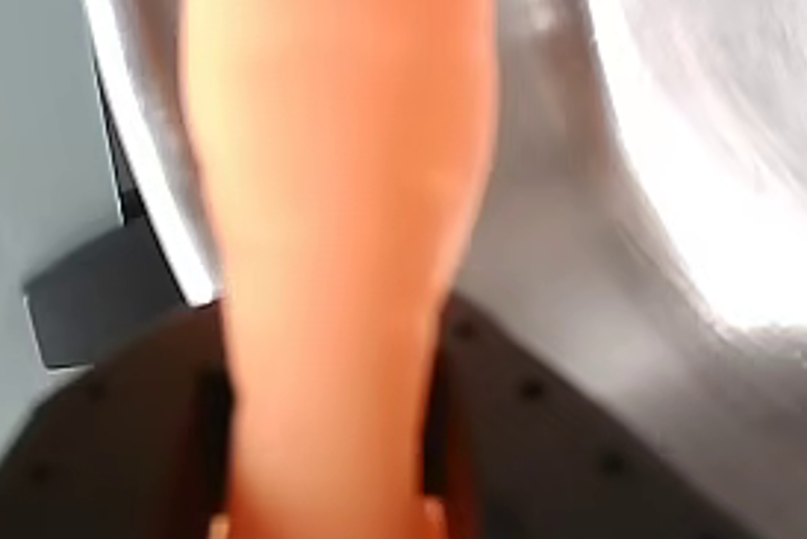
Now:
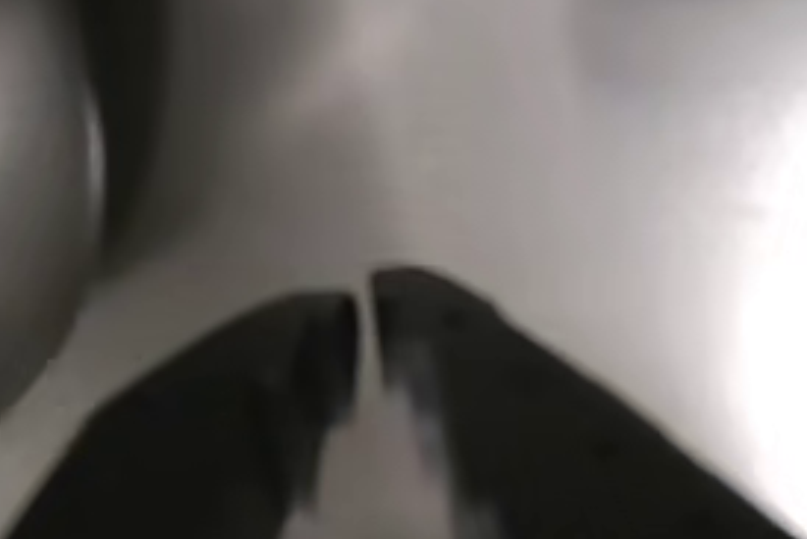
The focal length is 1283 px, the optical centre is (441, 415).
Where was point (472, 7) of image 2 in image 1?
out of view
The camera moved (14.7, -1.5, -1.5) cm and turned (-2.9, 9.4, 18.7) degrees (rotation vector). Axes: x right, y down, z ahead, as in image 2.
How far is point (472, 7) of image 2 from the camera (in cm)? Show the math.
In image 1: out of view, so can't triangulate
Estimated depth ≈ 14.7 cm
